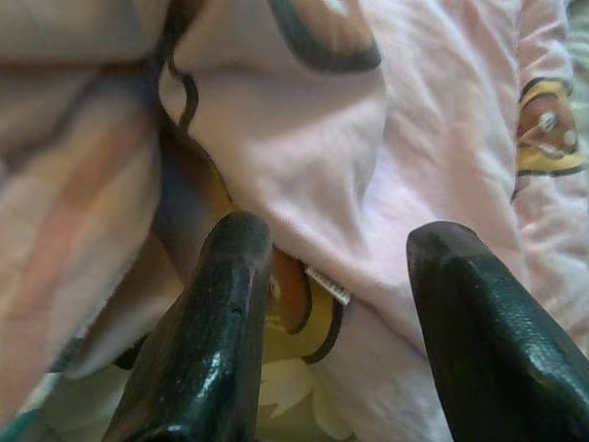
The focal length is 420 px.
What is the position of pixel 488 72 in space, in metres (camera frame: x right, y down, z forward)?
(0.124, -0.095, 0.260)

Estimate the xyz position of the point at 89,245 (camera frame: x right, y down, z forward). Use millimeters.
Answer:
(-65, 8, 134)

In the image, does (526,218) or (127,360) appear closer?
(127,360)

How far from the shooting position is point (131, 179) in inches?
5.82

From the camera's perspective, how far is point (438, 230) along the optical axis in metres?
0.10

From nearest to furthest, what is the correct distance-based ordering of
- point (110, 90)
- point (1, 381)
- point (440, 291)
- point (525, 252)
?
point (440, 291)
point (1, 381)
point (110, 90)
point (525, 252)

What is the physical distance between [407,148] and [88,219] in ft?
0.53

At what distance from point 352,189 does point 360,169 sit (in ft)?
0.04

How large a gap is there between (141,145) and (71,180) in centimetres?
2.7

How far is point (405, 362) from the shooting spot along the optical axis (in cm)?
18.1

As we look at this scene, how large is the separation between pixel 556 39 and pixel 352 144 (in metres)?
0.21

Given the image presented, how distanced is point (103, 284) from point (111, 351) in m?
0.03

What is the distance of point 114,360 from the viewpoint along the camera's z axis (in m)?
0.16

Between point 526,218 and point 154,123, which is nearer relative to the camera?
point 154,123

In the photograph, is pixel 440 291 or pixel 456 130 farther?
pixel 456 130

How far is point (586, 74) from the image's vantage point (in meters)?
0.31

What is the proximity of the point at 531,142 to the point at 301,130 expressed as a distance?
0.17m

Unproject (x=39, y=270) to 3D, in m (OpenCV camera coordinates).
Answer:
(-0.075, 0.015, 0.125)

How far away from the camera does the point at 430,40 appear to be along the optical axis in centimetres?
24.9

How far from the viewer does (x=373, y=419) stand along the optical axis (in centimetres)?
18.4

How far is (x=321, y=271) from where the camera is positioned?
15.9 cm

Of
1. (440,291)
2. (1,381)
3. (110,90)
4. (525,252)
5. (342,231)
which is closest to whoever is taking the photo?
(440,291)

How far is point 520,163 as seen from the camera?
251 mm
